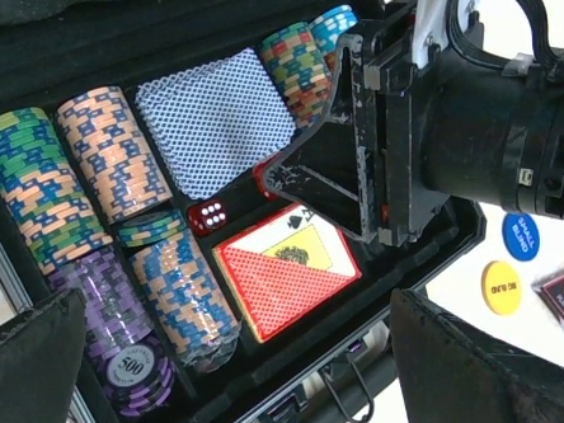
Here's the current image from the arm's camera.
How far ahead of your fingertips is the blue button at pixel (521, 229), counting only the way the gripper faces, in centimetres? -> 24.9 cm
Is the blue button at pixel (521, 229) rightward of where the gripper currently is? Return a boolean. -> true
